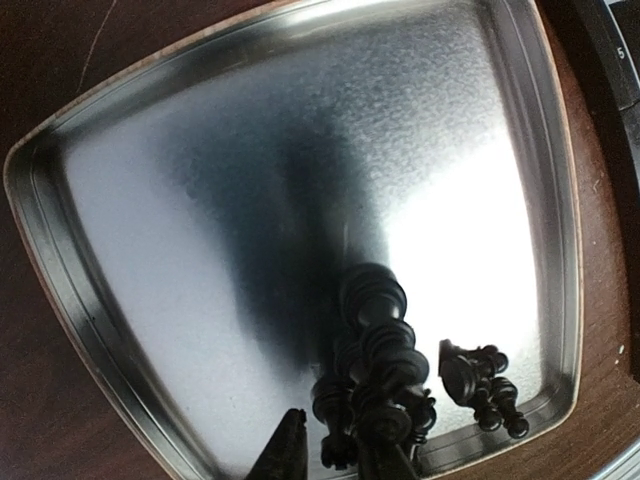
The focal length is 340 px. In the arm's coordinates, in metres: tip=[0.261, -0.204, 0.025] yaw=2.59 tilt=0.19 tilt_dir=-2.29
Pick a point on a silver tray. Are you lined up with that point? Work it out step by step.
Silver tray: at (307, 139)
Going straight down, the gripper lands at: (332, 424)
Offset right in the picture ≈ -0.007 m
Offset up in the picture ≈ 0.082 m
Picture right, in the arm's axes = (cos(yaw), sin(yaw)) = (cos(2.59), sin(2.59)) = (-0.852, 0.524)
Picture up, in the arm's axes = (-sin(yaw), cos(yaw)) = (-0.524, -0.852)
Move = offset right · picture right + offset up · picture up = -0.007 · (-0.852, 0.524) + 0.082 · (-0.524, -0.852) = (-0.037, -0.074) m
Goal = tip + move = (0.261, -0.204) + (-0.037, -0.074) = (0.224, -0.278) m
Distance to move = √((-0.037)² + (-0.074)²) = 0.083 m
Lined up (within 0.02 m)? 0.083 ≥ 0.02, so no
